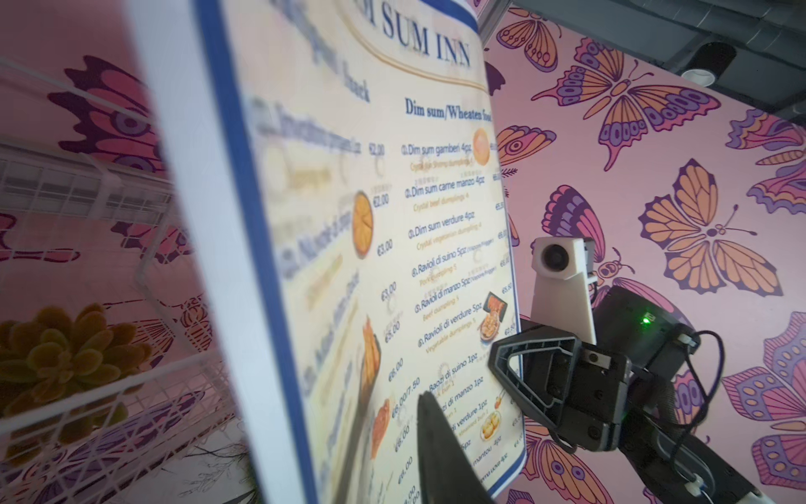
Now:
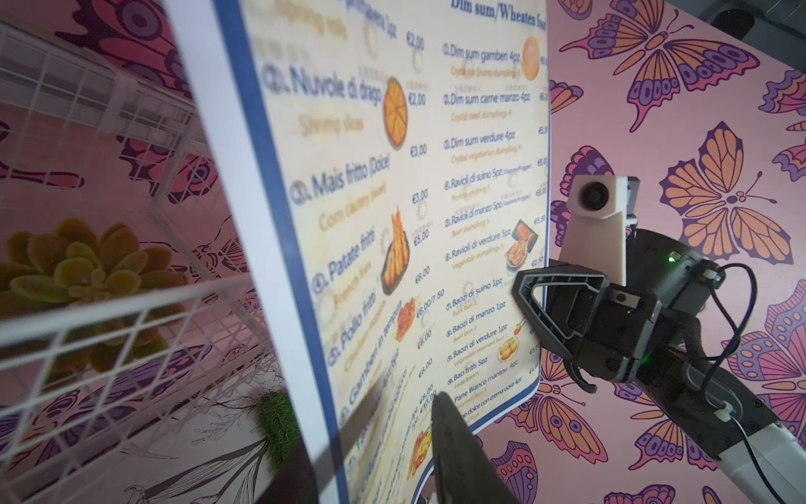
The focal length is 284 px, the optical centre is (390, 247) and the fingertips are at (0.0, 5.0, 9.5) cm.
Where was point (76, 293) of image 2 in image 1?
[44, 374]
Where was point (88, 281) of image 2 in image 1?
[55, 362]
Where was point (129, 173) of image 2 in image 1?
[120, 242]
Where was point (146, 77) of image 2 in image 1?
[135, 165]
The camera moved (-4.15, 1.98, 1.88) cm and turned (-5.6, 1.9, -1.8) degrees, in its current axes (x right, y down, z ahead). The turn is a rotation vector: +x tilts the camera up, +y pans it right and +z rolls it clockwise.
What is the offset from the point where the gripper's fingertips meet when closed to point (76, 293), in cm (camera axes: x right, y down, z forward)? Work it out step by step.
In image 1: (44, 374)
Lens distortion: small
Corrected for the turn = (44, 374) rotated by (5.6, -1.9, 1.8) degrees = (30, 336)
Disparity in x = 30 - 76 = -46 px
Pixels from centre = 30 - 390 = -360 px
Depth = (focal length * move right - pixels from centre * move ahead) / disparity = (284 * (-4.15) - (-360) * 1.88) / (-46) = (-1178.6 - (-676.8)) / (-46) = -501.8 / (-46) = 10.9 cm
Right of the camera = (x - centre x) * depth / focal length = (76 - 390) * 10.9 / 284 = -12.1 cm
Down from the camera = (y - centre y) * depth / focal length = (293 - 247) * 10.9 / 284 = 1.8 cm
Offset = (right, down, depth) - fingertips = (-12.1, 1.8, 10.9) - (0.0, 5.0, 9.5) = (-12.1, -3.2, 1.4) cm
Would the fingertips close on that exact spot? no
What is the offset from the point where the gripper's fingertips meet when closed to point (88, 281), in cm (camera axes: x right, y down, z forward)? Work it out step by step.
In image 1: (55, 362)
Lens distortion: small
Corrected for the turn = (55, 362) rotated by (5.6, -1.9, 1.8) degrees = (40, 324)
Disparity in x = 40 - 88 = -48 px
Pixels from centre = 40 - 390 = -350 px
Depth = (focal length * move right - pixels from centre * move ahead) / disparity = (284 * (-4.15) - (-350) * 1.88) / (-48) = (-1178.6 - (-658)) / (-48) = -520.6 / (-48) = 10.8 cm
Right of the camera = (x - centre x) * depth / focal length = (88 - 390) * 10.8 / 284 = -11.5 cm
Down from the camera = (y - centre y) * depth / focal length = (281 - 247) * 10.8 / 284 = 1.3 cm
Offset = (right, down, depth) - fingertips = (-11.5, 1.3, 10.8) - (0.0, 5.0, 9.5) = (-11.5, -3.7, 1.3) cm
Would the fingertips close on that exact spot? no
